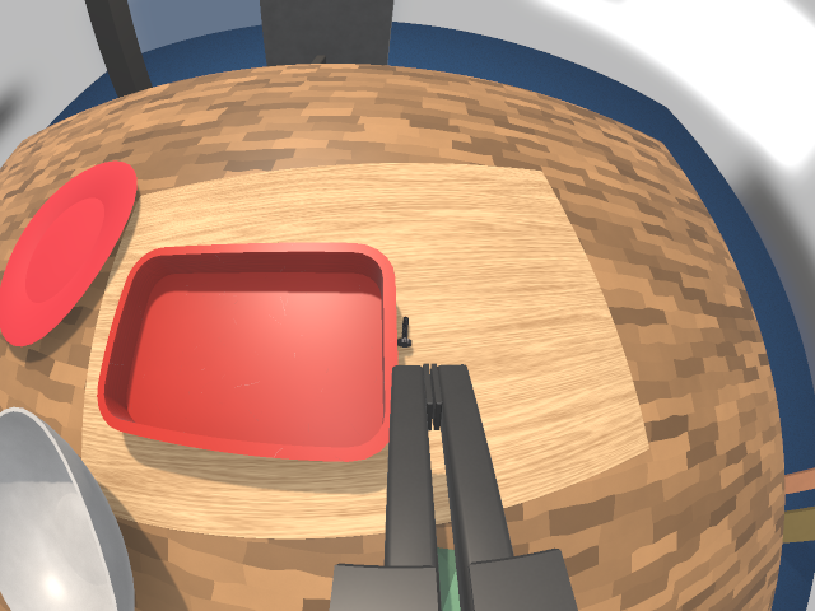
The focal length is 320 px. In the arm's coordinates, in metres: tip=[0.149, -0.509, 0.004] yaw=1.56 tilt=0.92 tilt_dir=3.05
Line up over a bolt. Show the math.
Bolt: at (405, 331)
Spot straight below the gripper: (410, 402)
Gap right in the image ≈ -0.003 m
Gap up in the image ≈ 0.044 m
Image right, in the arm's axes = (cos(yaw), sin(yaw)) = (cos(1.56), sin(1.56)) = (0.011, 1.000)
Image up, in the arm's axes = (-sin(yaw), cos(yaw)) = (-1.000, 0.011)
Move = gap right × image right + gap up × image up = -0.003 × (0.011, 1.000) + 0.044 × (-1.000, 0.011) = (-0.044, -0.003) m
New position = tip + move = (0.149, -0.509) + (-0.044, -0.003) = (0.105, -0.512) m
Length of the move = √((-0.044)² + (-0.003)²) = 0.044 m
Lined up to begin with (within 0.02 m)? 0.044 ≥ 0.02, so no
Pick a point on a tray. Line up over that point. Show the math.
Tray: at (255, 350)
Spot straight below the gripper: (410, 402)
Gap right in the image ≈ -0.100 m
Gap up in the image ≈ 0.028 m
Image right, in the arm's axes = (cos(yaw), sin(yaw)) = (cos(1.56), sin(1.56)) = (0.011, 1.000)
Image up, in the arm's axes = (-sin(yaw), cos(yaw)) = (-1.000, 0.011)
Move = gap right × image right + gap up × image up = -0.100 × (0.011, 1.000) + 0.028 × (-1.000, 0.011) = (-0.029, -0.100) m
New position = tip + move = (0.149, -0.509) + (-0.029, -0.100) = (0.120, -0.609) m
Length of the move = √((-0.029)² + (-0.100)²) = 0.104 m
Lined up to begin with (within 0.02 m)? 0.104 ≥ 0.02, so no
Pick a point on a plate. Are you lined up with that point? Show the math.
Plate: at (68, 250)
Spot straight below the gripper: (410, 402)
Gap right in the image ≈ -0.362 m
Gap up in the image ≈ 0.112 m
Image right, in the arm's axes = (cos(yaw), sin(yaw)) = (cos(1.56), sin(1.56)) = (0.011, 1.000)
Image up, in the arm's axes = (-sin(yaw), cos(yaw)) = (-1.000, 0.011)
Move = gap right × image right + gap up × image up = -0.362 × (0.011, 1.000) + 0.112 × (-1.000, 0.011) = (-0.116, -0.361) m
New position = tip + move = (0.149, -0.509) + (-0.116, -0.361) = (0.033, -0.870) m
Length of the move = √((-0.116)² + (-0.361)²) = 0.379 m
Lined up (within 0.02 m)? 0.379 ≥ 0.02, so no
